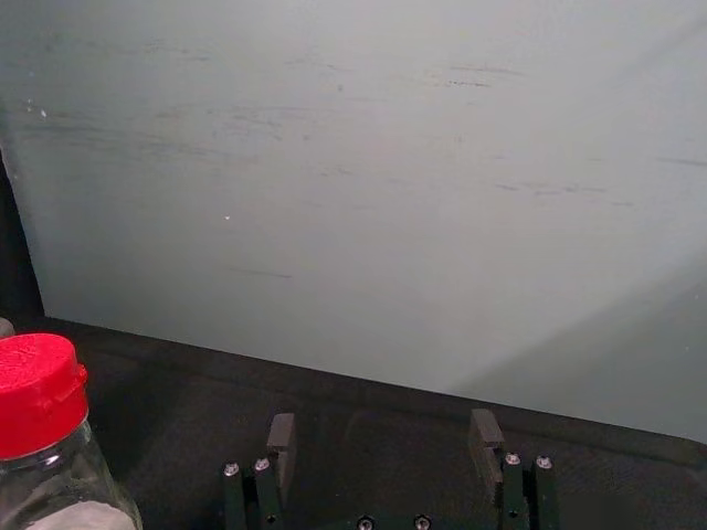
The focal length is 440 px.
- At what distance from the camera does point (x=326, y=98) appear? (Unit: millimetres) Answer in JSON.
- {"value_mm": 604}
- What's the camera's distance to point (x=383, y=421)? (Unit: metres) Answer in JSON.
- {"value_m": 0.352}
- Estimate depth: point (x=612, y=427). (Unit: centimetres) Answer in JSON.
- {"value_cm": 35.7}
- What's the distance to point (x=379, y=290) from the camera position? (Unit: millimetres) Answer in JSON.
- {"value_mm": 696}
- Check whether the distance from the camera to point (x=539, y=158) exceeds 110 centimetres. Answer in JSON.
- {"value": false}
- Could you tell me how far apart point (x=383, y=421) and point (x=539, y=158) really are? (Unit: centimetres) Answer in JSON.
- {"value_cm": 41.5}
